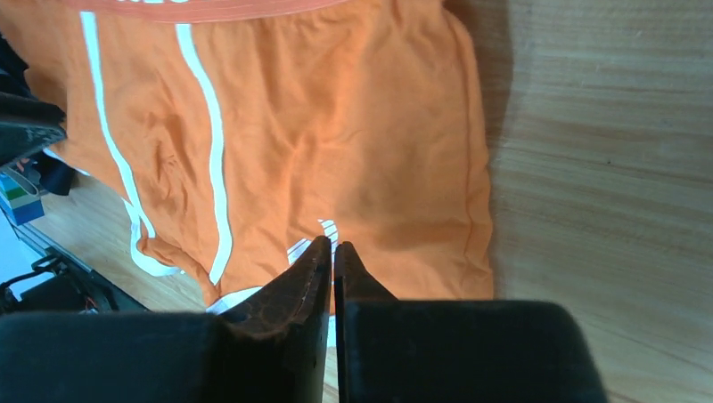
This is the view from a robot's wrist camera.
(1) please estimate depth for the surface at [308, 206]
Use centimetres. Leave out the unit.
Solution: 17.2
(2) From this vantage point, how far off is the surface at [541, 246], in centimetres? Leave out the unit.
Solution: 12.6
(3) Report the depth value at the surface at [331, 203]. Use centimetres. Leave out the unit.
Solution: 16.3
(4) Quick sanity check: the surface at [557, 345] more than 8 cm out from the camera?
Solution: nope
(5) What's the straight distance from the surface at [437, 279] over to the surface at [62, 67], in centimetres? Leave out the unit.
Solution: 27.5
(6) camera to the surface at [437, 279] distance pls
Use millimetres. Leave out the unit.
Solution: 150
